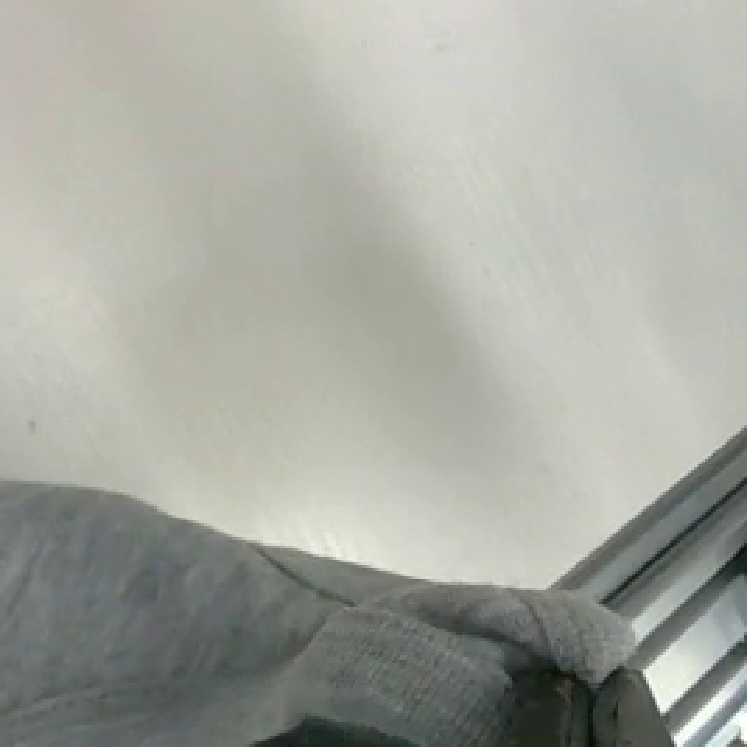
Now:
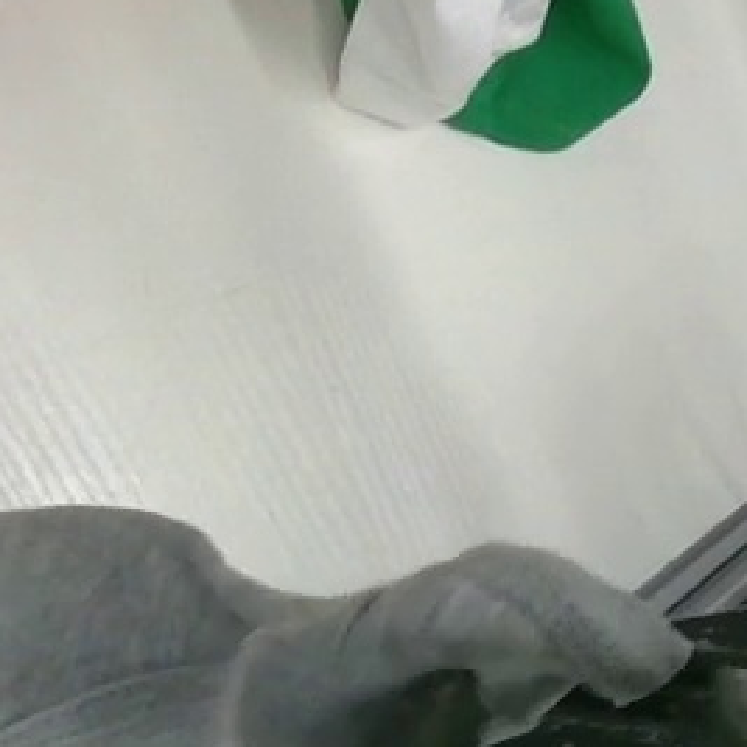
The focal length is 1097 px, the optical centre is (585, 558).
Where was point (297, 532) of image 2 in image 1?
[511, 291]
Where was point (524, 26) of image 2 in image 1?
out of view
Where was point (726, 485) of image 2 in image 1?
out of view
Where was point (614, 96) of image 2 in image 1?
out of view
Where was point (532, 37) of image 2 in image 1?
out of view
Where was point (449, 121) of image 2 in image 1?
out of view
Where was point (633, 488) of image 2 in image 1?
out of view
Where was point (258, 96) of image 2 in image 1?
out of view
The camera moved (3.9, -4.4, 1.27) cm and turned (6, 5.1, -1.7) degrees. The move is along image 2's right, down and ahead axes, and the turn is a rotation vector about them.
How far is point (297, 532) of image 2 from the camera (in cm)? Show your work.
In image 1: (511, 291)
Lens distortion: small
Corrected for the turn = (511, 291) rotated by (-6, -5.1, 1.7) degrees = (421, 405)
Disparity in y = 405 - 532 = -127 px
Pixels from centre = 405 - 558 = -153 px
Depth = (focal length · move down - pixels from centre · move ahead) / disparity = (1097 · (-4.4) - (-153) · 1.27) / (-127) = (-4826.8 - (-194.31)) / (-127) = -4632.49 / (-127) = 36.5 cm
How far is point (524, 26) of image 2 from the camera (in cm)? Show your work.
In image 1: out of view, so can't triangulate
Estimated depth ≈ 39.0 cm
